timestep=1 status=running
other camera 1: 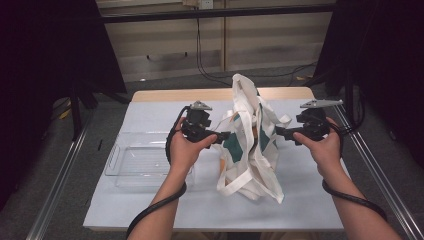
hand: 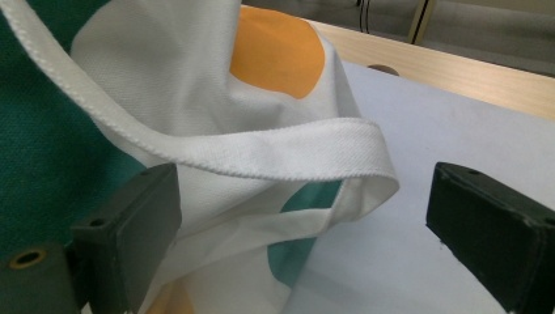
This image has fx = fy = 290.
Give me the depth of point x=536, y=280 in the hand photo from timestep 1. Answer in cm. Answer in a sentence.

Looking through the camera, point x=536, y=280 in the hand photo from timestep 1 is about 6.1 centimeters away.

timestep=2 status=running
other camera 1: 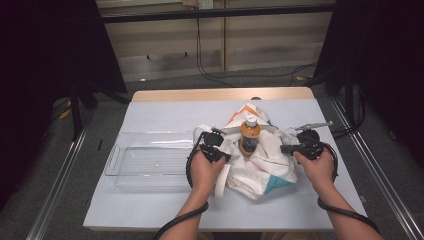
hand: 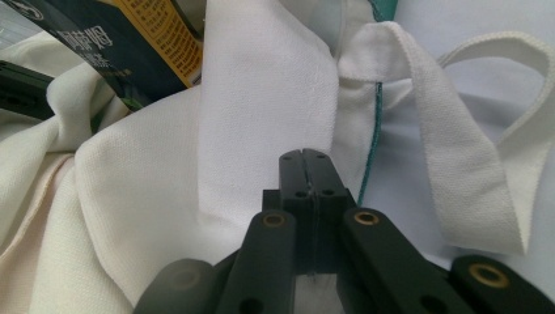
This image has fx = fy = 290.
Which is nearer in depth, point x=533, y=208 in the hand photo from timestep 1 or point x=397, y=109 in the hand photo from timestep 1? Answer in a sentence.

In the depth comparison of point x=533, y=208 in the hand photo from timestep 1 and point x=397, y=109 in the hand photo from timestep 1, the closer one is point x=533, y=208 in the hand photo from timestep 1.

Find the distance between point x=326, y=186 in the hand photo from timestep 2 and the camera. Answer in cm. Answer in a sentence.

From where the picture was taken, point x=326, y=186 in the hand photo from timestep 2 is about 7.9 centimeters away.

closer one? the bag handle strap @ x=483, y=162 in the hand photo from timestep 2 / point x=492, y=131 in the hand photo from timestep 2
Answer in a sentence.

Between the bag handle strap @ x=483, y=162 in the hand photo from timestep 2 and point x=492, y=131 in the hand photo from timestep 2, the lens is nearest to the bag handle strap @ x=483, y=162 in the hand photo from timestep 2.

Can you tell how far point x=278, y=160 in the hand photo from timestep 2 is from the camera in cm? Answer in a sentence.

The range from the camera to point x=278, y=160 in the hand photo from timestep 2 is 10.0 centimeters.

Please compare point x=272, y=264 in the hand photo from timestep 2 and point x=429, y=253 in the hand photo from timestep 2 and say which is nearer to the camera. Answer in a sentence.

Comparing point x=272, y=264 in the hand photo from timestep 2 with point x=429, y=253 in the hand photo from timestep 2, the nearer to the camera is point x=272, y=264 in the hand photo from timestep 2.

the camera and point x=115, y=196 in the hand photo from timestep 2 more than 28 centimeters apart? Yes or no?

No.

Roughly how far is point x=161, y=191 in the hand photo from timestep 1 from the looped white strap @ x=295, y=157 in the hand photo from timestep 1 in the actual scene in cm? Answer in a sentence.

The vector from point x=161, y=191 in the hand photo from timestep 1 to the looped white strap @ x=295, y=157 in the hand photo from timestep 1 has a length of 3.8 centimeters.

